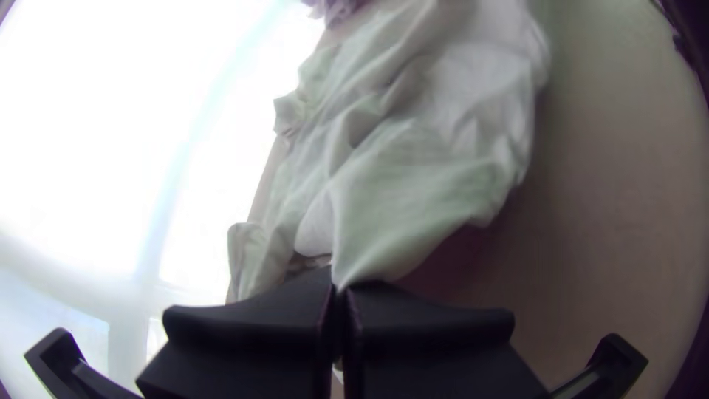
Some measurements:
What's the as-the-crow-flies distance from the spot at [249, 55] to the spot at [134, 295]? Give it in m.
0.718

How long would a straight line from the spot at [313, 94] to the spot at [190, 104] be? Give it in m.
0.362

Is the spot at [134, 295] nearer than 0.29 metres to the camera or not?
No.

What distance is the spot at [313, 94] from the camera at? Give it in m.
0.404

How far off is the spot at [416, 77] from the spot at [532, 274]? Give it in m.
0.215

